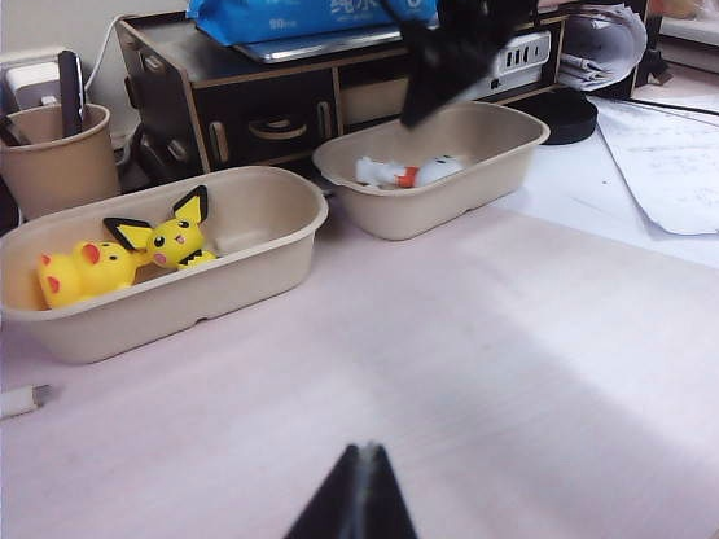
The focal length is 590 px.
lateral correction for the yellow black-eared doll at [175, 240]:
left
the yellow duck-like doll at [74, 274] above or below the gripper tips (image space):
above
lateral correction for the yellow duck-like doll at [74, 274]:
left
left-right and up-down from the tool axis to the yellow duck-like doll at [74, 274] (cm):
19.1 to the left / 10.5 down
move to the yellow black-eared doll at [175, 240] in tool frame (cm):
14.4 to the left / 9.9 down / 24.2 forward
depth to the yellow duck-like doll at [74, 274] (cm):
33.4
